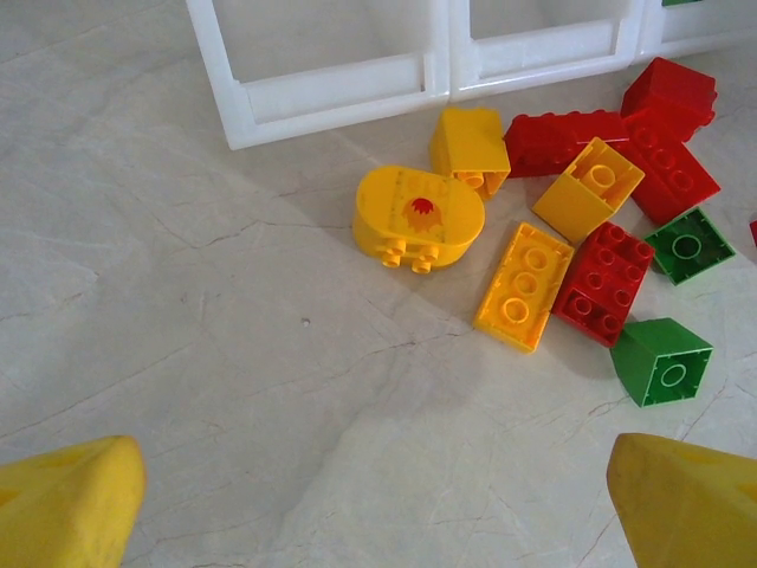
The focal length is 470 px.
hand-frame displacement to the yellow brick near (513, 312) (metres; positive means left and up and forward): [-0.071, -0.043, 0.137]
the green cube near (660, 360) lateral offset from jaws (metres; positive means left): -0.138
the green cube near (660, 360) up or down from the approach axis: down
